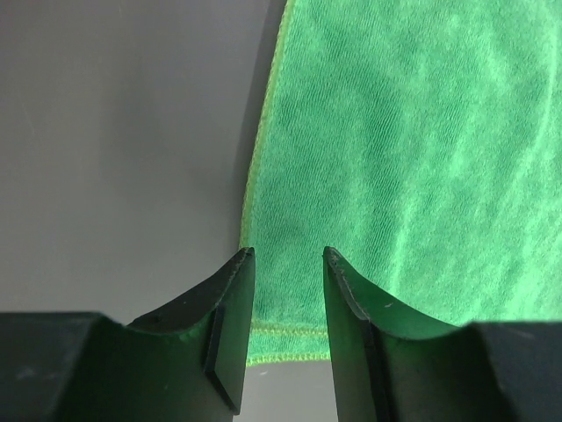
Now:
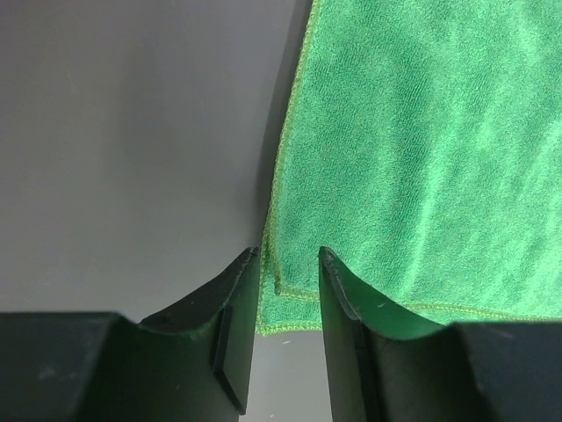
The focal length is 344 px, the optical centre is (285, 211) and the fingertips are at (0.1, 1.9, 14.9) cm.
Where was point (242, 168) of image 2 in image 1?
[216, 195]
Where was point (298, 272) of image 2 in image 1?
[270, 307]
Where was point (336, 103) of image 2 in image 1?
[305, 138]
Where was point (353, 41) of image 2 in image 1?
[320, 77]
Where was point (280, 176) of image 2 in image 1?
[249, 212]
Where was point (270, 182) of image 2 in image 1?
[238, 219]
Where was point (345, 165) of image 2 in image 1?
[316, 199]
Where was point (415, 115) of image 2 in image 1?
[386, 147]
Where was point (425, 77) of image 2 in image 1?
[394, 110]
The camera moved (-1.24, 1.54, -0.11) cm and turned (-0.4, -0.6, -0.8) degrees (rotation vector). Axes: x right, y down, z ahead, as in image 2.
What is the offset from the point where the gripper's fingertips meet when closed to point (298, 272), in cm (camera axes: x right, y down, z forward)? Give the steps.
Match in image 1: (270, 307)
Lens distortion: small
Without the rotation = (270, 307) rotated by (0.4, 0.6, 0.8) degrees = (272, 304)
Parallax in y = 304 − 272 = 32 px
Pixels from centre = 304 − 211 = 93 px
Depth = (focal length × move down − pixels from centre × move ahead) / parallax = (344 × 1.54 − 93 × (-0.11)) / 32 = (529.76 − (-10.23)) / 32 = 539.99 / 32 = 16.9 cm
Right of the camera = (x − centre x) × depth / focal length = (298 − 285) × 16.9 / 344 = 0.6 cm
Down from the camera = (y − centre y) × depth / focal length = (272 − 211) × 16.9 / 344 = 3.0 cm
From the fingertips = (right, down, depth) − fingertips = (0.6, 3.0, 16.9) − (0.1, 1.9, 14.9) = (0.5, 1.1, 2.0) cm
Between the fingers? no
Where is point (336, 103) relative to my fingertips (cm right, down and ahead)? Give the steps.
Match in image 1: (305, 138)
Lens distortion: small
Without the rotation = (305, 138) rotated by (0.4, 0.6, 0.8) degrees = (310, 136)
Parallax in y = 136 − 103 = 33 px
Pixels from centre = 136 − 211 = -75 px
Depth = (focal length × move down − pixels from centre × move ahead) / parallax = (344 × 1.54 − (-75) × (-0.11)) / 33 = (529.76 − 8.25) / 33 = 521.51 / 33 = 15.8 cm
Right of the camera = (x − centre x) × depth / focal length = (336 − 285) × 15.8 / 344 = 2.3 cm
Down from the camera = (y − centre y) × depth / focal length = (103 − 211) × 15.8 / 344 = -5.0 cm
From the fingertips = (right, down, depth) − fingertips = (2.3, -5.0, 15.8) − (0.1, 1.9, 14.9) = (2.2, -6.9, 0.9) cm
Between the fingers? no
